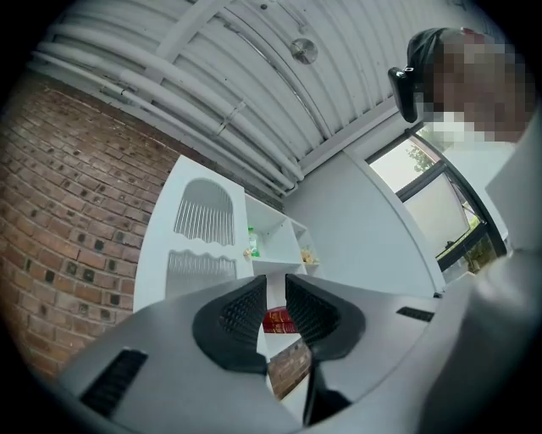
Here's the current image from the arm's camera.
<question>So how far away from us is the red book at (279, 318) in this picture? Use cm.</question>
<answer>The camera is 46.2 cm from the red book at (279, 318).</answer>
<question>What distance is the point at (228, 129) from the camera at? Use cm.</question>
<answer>The depth is 102.0 cm.</answer>
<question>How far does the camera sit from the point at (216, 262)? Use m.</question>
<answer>Roughly 0.311 m.</answer>
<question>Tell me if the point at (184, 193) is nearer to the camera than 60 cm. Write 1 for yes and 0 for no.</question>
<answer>1</answer>
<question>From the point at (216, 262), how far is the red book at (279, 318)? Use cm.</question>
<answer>About 39.9 cm, straight-line.</answer>
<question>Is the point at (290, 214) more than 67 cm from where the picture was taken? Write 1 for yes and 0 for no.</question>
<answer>1</answer>
